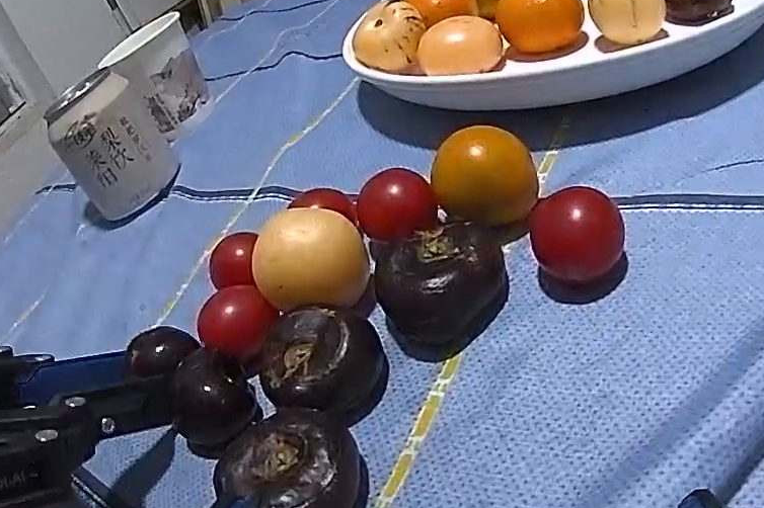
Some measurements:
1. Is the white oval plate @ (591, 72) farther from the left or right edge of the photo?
left
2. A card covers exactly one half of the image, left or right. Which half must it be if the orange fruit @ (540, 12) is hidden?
right
